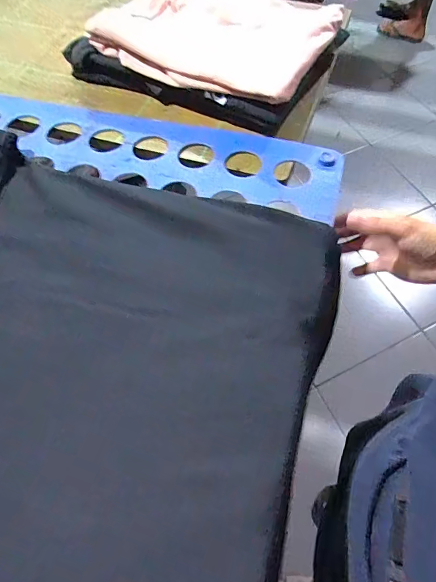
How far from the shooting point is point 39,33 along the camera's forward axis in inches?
23.95

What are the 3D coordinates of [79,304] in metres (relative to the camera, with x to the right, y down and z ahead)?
(-0.115, 0.011, 0.359)

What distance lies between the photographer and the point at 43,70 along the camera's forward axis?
21.92 inches

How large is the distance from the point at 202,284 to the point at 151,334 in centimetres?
6.1

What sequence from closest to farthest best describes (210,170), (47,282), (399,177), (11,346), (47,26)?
1. (11,346)
2. (47,282)
3. (210,170)
4. (47,26)
5. (399,177)

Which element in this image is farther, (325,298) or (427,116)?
(427,116)

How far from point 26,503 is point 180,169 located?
0.32 metres

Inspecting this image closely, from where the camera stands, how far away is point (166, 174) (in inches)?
17.31

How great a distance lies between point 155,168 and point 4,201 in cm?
15.0

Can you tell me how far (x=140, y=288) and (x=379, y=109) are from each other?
5.658 ft

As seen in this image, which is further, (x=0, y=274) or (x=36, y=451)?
(x=0, y=274)

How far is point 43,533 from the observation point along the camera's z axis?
0.914ft

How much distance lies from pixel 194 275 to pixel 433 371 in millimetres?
461

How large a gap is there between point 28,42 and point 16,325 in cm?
47.0

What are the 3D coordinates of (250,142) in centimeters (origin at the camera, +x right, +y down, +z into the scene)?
(3.7, -16.7, 45.7)

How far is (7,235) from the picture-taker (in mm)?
397

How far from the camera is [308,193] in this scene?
1.386 ft

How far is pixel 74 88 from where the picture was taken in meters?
0.53

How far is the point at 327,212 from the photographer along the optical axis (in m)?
0.41

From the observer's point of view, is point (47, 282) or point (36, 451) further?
point (47, 282)

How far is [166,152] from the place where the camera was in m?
0.46

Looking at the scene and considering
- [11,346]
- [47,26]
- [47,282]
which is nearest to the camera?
[11,346]

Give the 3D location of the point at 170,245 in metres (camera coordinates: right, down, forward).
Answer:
(-0.043, -0.042, 0.388)
